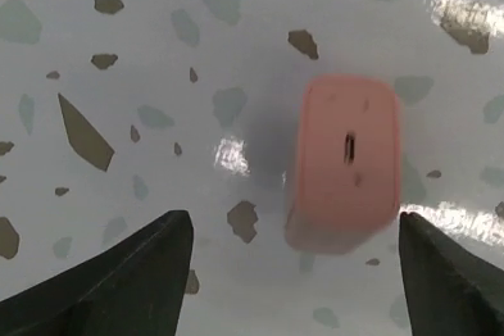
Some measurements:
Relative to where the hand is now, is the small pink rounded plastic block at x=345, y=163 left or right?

Right.

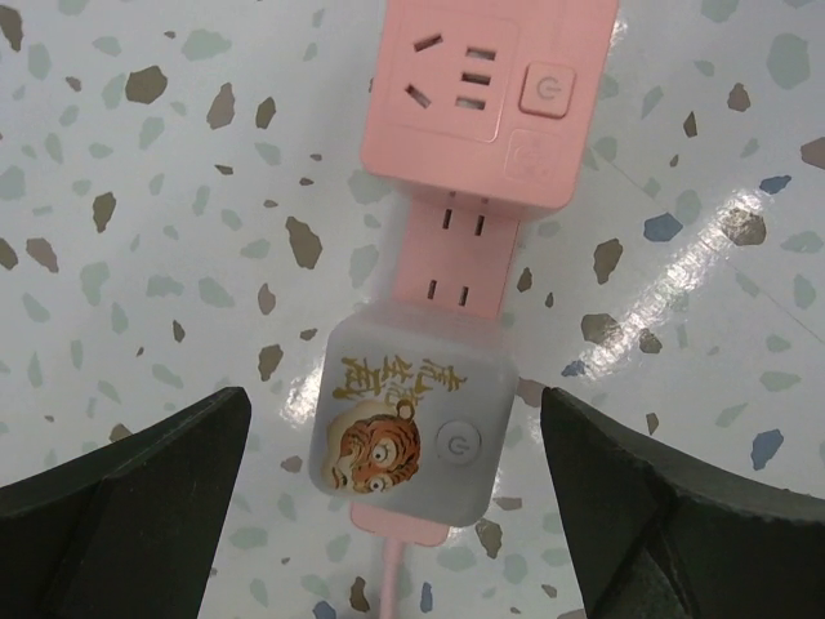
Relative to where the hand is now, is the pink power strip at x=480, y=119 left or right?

Right.

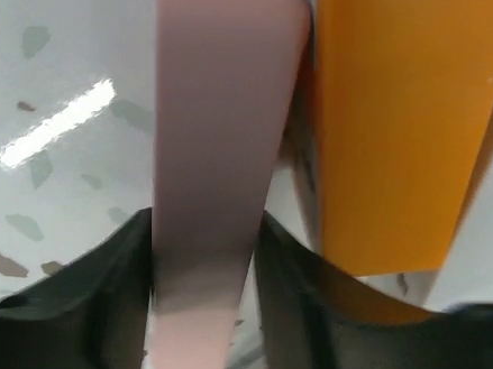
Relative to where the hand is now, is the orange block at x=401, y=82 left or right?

Right.

